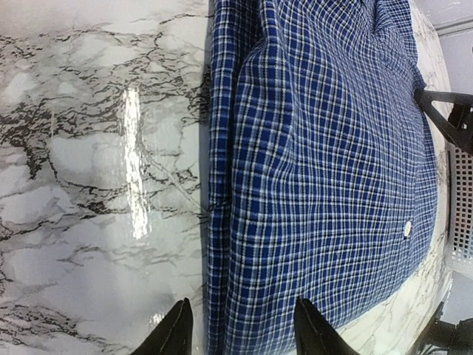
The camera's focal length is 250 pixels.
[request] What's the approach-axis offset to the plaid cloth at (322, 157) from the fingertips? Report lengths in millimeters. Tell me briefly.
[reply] The plaid cloth: 61 millimetres.
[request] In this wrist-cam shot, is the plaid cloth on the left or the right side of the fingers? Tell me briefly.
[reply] Right, as far as I can tell.
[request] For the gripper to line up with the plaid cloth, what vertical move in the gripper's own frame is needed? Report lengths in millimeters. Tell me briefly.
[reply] Shift 45 millimetres up to line up.
